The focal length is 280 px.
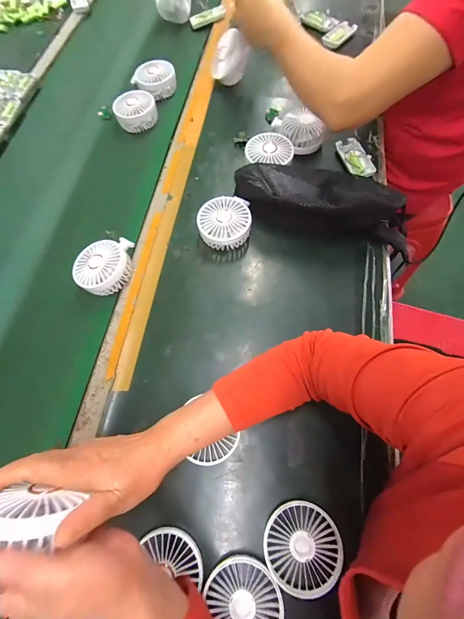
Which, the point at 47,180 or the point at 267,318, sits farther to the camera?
the point at 47,180

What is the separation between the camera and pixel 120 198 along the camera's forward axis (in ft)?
1.851

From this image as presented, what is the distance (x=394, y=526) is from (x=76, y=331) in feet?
1.560

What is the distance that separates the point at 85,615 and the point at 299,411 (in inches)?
10.88

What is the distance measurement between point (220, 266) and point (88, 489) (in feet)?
1.134

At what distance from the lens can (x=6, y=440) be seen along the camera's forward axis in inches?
16.07

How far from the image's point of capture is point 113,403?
15.58 inches

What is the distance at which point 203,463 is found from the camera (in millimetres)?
364

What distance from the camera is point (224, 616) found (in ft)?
1.008

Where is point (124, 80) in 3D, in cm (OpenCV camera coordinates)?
(-26.6, -56.9, 68.9)

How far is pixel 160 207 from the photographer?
0.529m

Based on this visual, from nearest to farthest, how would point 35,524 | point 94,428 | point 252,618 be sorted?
point 35,524 → point 252,618 → point 94,428

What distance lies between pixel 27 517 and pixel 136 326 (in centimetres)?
26.3

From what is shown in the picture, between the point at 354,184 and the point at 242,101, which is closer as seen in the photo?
the point at 354,184

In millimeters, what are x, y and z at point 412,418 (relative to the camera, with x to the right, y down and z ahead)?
(137, 83, 212)

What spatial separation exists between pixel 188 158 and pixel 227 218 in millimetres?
209

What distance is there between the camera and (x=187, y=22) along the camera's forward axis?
2.465 feet

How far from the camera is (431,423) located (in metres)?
0.200

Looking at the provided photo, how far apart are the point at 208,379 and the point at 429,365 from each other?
0.279m

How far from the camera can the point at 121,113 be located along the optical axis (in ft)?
1.944

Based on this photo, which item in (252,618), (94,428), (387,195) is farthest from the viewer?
(387,195)

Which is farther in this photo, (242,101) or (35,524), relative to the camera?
(242,101)

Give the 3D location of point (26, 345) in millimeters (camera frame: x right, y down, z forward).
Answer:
(-332, 58, 449)
